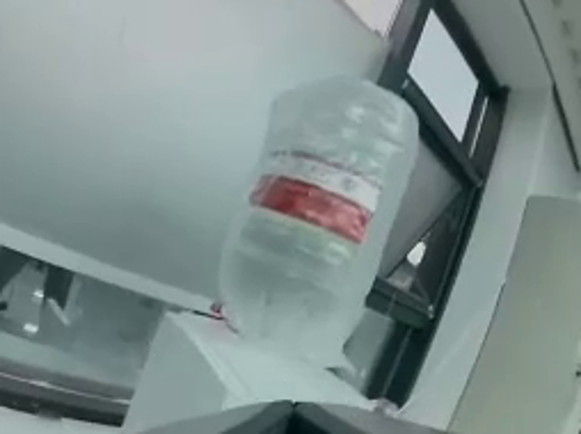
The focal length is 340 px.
estimated width of the bottle seen at (307, 236) - 8 in.
camera depth of the bottle seen at (307, 236) - 19 in.
the bottle seen at (307, 236) overall length - 17 in.
